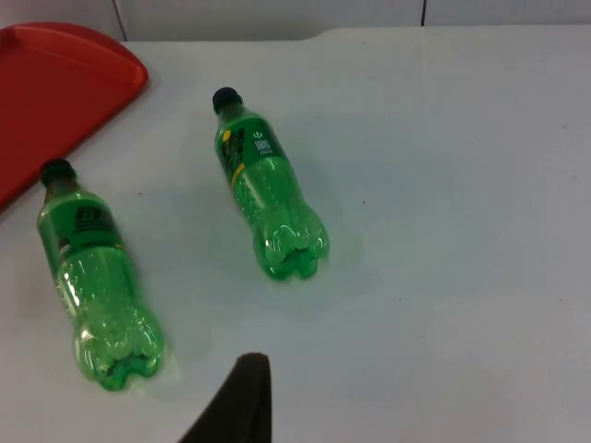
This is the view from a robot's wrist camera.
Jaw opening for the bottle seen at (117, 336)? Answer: Probably around 0.057m.
